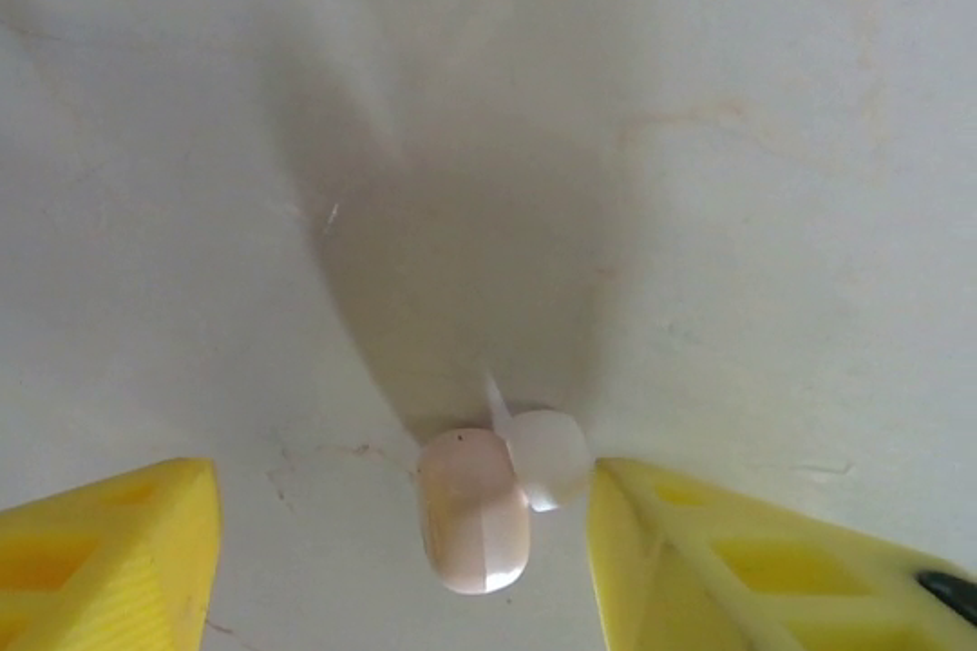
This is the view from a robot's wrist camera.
sideways move to the pink earbud at (x=473, y=516) (metres; positive means right)	+0.009
the paler earbud at (x=549, y=458) in-plane fingertip correction (metres; positive means right and down)	+0.020, -0.002
